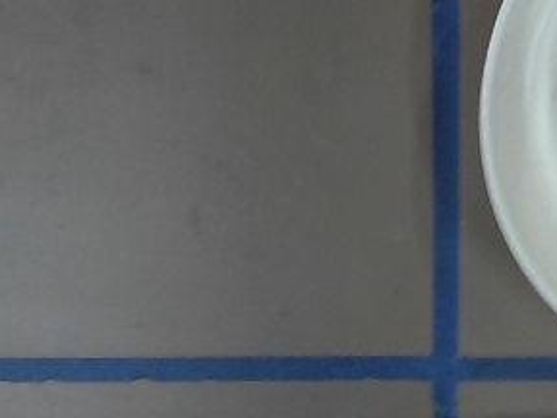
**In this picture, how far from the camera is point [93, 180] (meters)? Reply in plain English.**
Point [93, 180] has a depth from the camera of 0.342 meters.

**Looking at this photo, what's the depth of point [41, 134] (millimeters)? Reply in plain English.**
Point [41, 134] appears at a camera distance of 340 millimeters.

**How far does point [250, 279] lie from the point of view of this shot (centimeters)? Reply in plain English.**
The camera is separated from point [250, 279] by 34.4 centimeters.

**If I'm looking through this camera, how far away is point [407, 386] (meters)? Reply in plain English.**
Measured from the camera, point [407, 386] is 0.346 meters away.

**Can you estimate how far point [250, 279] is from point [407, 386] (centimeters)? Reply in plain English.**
The Euclidean distance from point [407, 386] to point [250, 279] measures 7.2 centimeters.

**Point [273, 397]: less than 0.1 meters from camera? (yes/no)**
No

